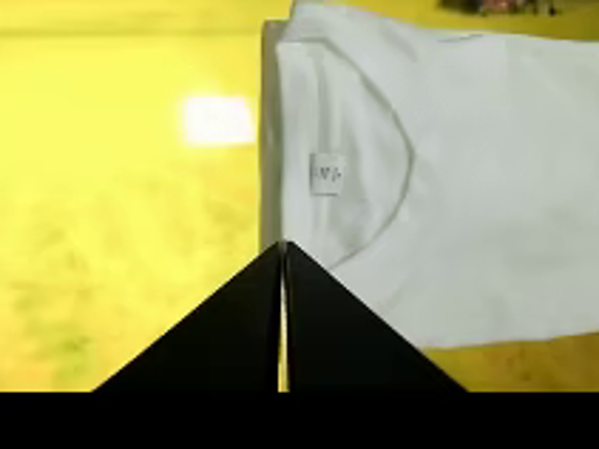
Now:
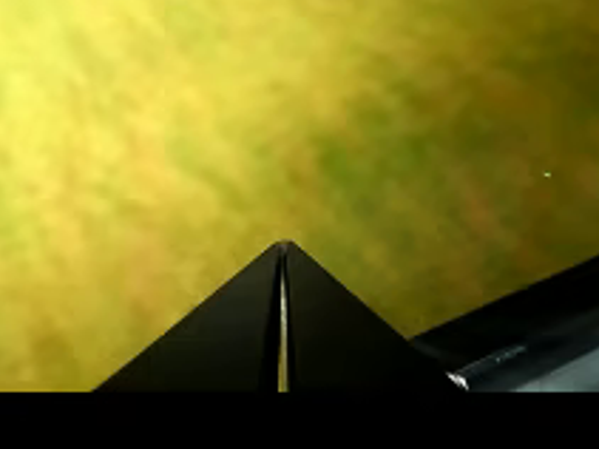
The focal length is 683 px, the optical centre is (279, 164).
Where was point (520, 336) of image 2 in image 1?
out of view
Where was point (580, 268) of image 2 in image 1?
out of view
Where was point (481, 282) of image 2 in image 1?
out of view
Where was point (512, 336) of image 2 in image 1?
out of view
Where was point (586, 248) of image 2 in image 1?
out of view
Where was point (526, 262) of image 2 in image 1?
out of view
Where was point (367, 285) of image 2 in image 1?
out of view
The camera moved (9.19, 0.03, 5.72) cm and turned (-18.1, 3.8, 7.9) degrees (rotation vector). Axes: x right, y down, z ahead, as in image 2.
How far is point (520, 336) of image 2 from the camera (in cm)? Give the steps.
In image 1: out of view, so can't triangulate
Depth by eye ≈ 51.9 cm
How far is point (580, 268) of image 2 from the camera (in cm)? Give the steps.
In image 1: out of view, so can't triangulate
Depth by eye ≈ 52.6 cm
